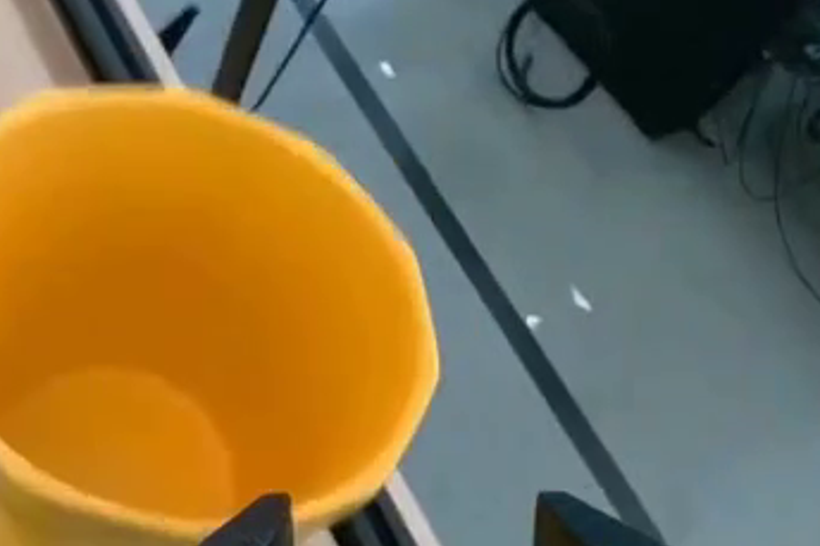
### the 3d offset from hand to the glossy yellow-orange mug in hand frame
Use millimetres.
Travel 51 mm to the left, 7 mm up and 67 mm forward.

